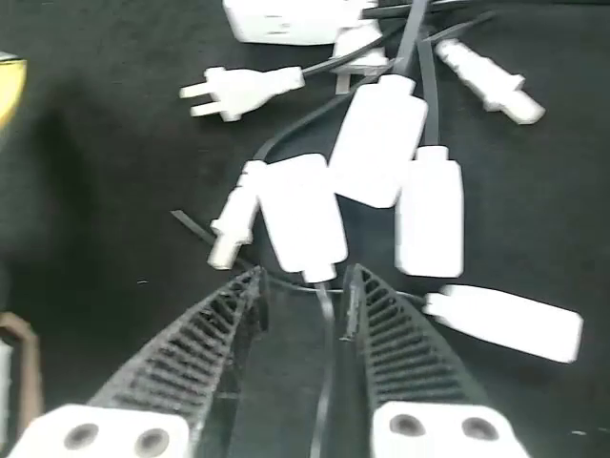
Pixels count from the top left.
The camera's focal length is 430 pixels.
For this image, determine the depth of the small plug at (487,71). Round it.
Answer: Maybe 0.19 m.
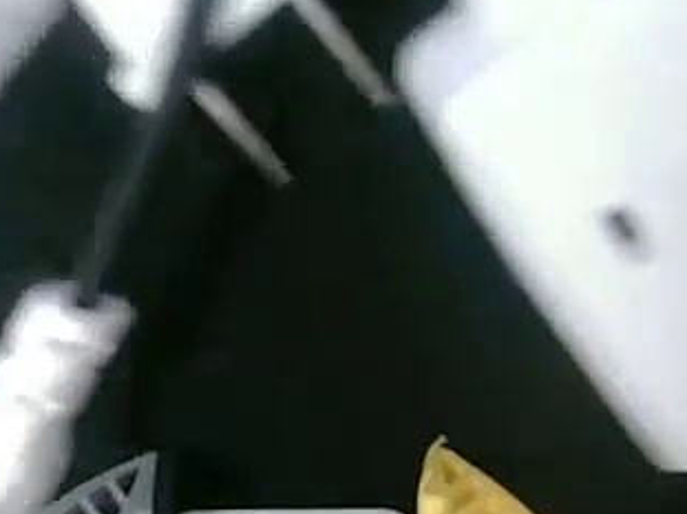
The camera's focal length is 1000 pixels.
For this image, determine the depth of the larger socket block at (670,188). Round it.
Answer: Maybe 0.09 m.
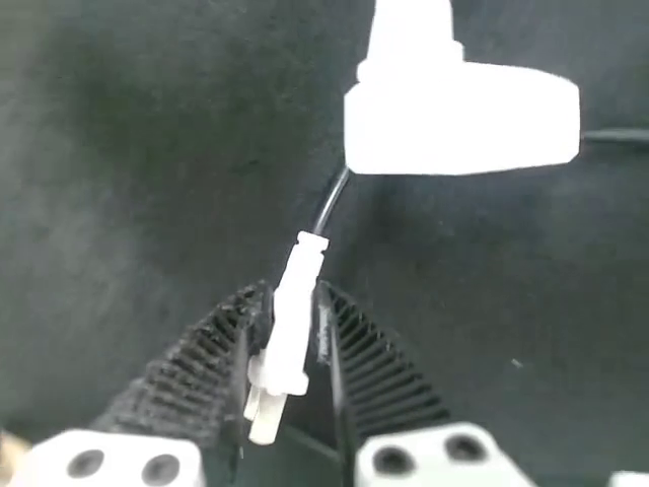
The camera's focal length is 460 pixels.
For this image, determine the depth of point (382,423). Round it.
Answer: Maybe 0.08 m.
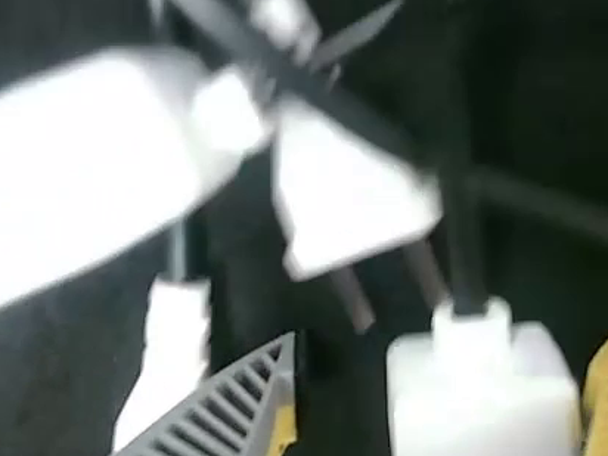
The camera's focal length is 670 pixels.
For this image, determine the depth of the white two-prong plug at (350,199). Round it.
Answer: Maybe 0.09 m.
